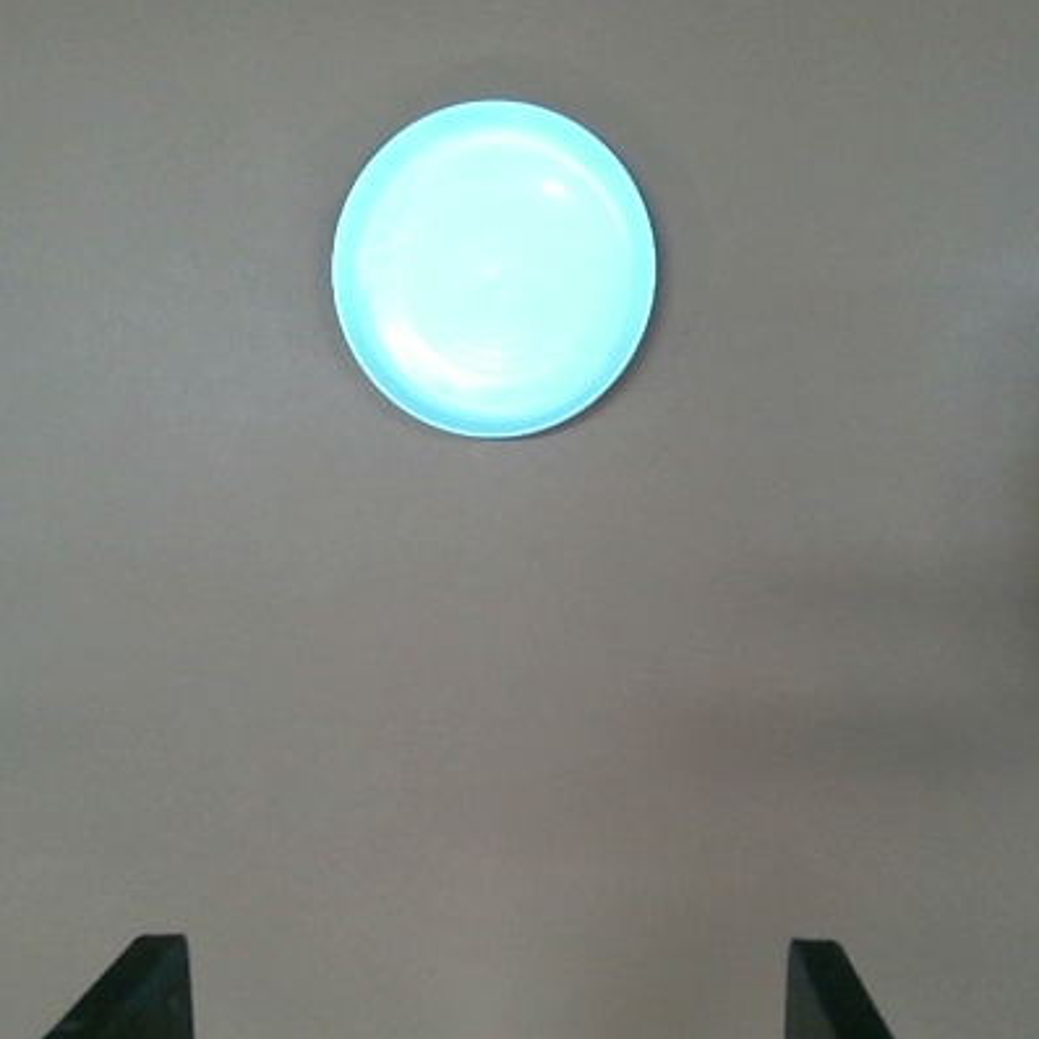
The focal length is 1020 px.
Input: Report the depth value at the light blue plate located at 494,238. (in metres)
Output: 0.583 m
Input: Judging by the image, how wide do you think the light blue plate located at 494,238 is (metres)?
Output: 0.185 m
